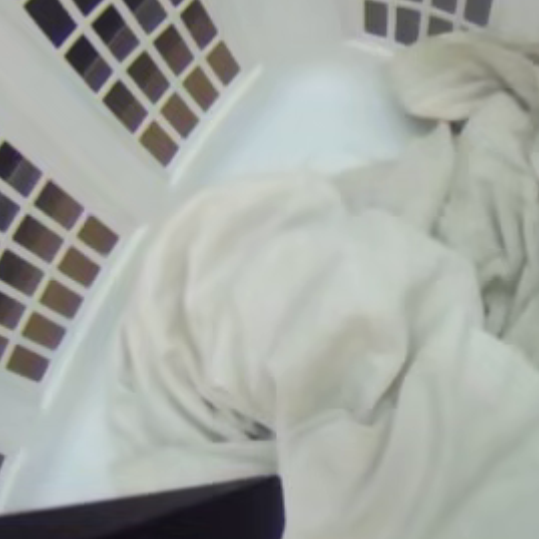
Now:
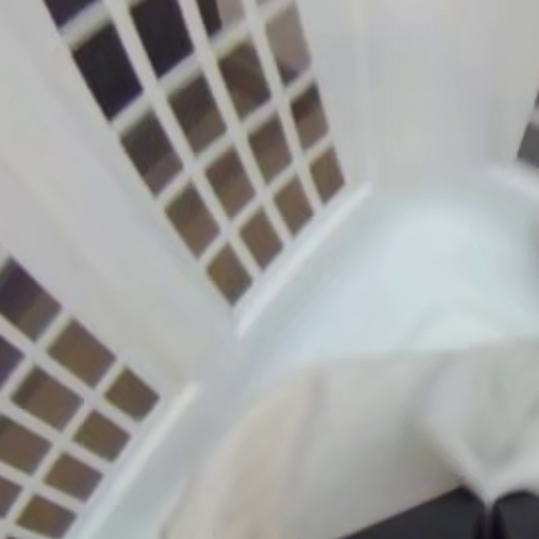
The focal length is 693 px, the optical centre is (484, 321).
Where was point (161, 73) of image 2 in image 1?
[86, 12]
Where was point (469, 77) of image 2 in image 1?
out of view
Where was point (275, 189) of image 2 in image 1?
[183, 78]
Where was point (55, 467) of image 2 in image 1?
[46, 290]
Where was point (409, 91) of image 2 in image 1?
out of view
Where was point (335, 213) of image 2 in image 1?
[236, 90]
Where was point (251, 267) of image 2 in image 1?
[175, 137]
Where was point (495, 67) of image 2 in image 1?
out of view
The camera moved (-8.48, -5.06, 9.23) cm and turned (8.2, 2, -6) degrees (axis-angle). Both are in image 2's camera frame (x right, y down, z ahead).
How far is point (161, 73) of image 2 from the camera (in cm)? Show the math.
In image 1: (86, 12)
Lens distortion: too large to triangulate
Depth ≈ 17.8 cm
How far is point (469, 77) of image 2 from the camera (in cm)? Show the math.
In image 1: out of view, so can't triangulate
Depth ≈ 27.7 cm
